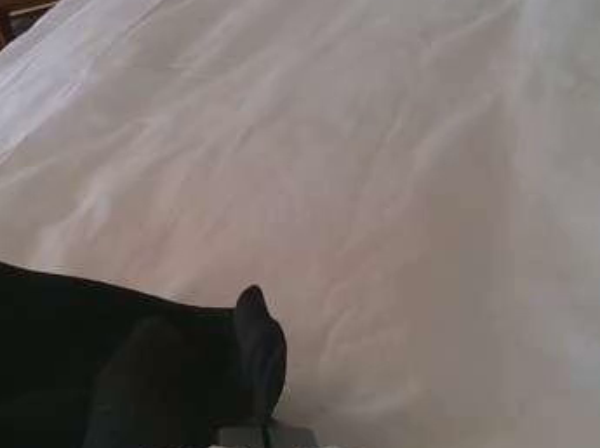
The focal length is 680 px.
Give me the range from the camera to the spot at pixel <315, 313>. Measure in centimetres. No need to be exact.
About 31 centimetres.
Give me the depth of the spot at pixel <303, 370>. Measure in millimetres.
About 290 millimetres.
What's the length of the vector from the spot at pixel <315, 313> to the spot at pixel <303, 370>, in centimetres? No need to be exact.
About 3 centimetres.
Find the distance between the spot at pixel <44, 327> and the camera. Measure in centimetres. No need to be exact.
About 30 centimetres.
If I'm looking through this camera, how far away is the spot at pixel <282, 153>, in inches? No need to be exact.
About 17 inches.
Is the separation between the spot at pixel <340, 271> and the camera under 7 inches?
No.
